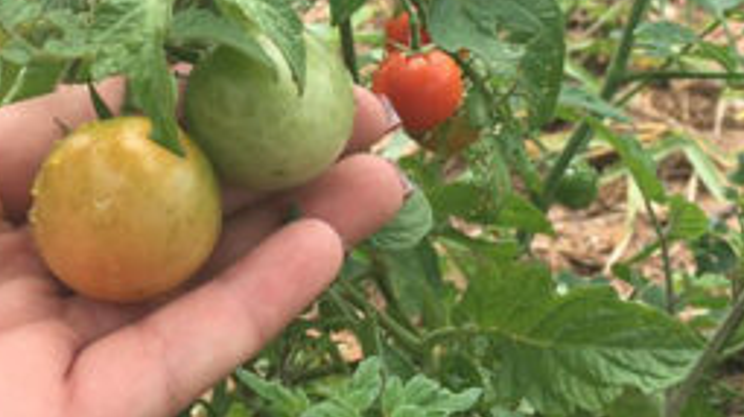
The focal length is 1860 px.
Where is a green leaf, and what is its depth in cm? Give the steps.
Position in the image: (573, 339)
Opposite edges: (465, 307), (687, 371)
Size in the image = √((687 - 465)² + (371 - 307)²) = 231 px
Physical size ≈ 5.3 cm
Depth = focal length · physical size / size in the image = 1860 · 5.3 / 231 = 42.7 cm
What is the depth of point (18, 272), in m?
0.460
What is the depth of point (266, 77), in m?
0.400
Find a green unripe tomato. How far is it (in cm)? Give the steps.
Position in the image: (269, 115)
Opposite edges: (188, 118), (351, 115)
Size in the image = √((351 - 188)² + (118 - 115)²) = 163 px
Physical size ≈ 3.6 cm
Depth = focal length · physical size / size in the image = 1860 · 3.6 / 163 = 41.1 cm
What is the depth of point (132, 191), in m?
0.399
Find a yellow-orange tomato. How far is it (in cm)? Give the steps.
Position in the image: (124, 211)
Opposite edges: (36, 196), (220, 225)
Size in the image = √((220 - 36)² + (225 - 196)²) = 186 px
Physical size ≈ 4.0 cm
Depth = focal length · physical size / size in the image = 1860 · 4.0 / 186 = 40.0 cm
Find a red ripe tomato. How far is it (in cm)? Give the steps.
Position in the image: (421, 88)
Opposite edges: (377, 71), (462, 100)
Size in the image = √((462 - 377)² + (100 - 71)²) = 90 px
Physical size ≈ 2.2 cm
Depth = focal length · physical size / size in the image = 1860 · 2.2 / 90 = 45.5 cm
